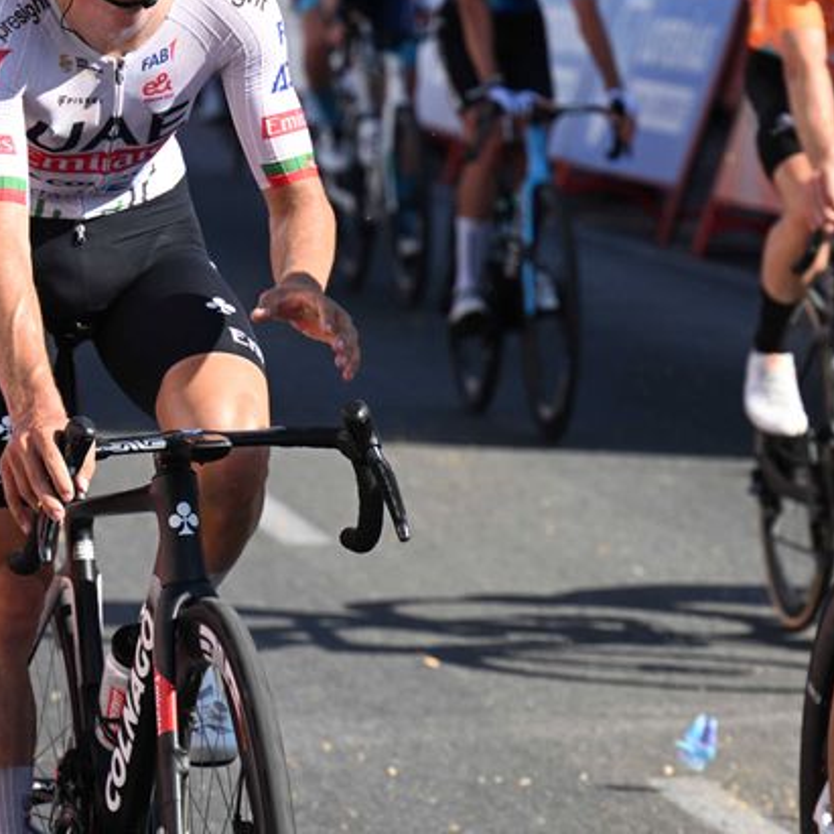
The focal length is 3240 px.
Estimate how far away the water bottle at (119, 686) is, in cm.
475.0
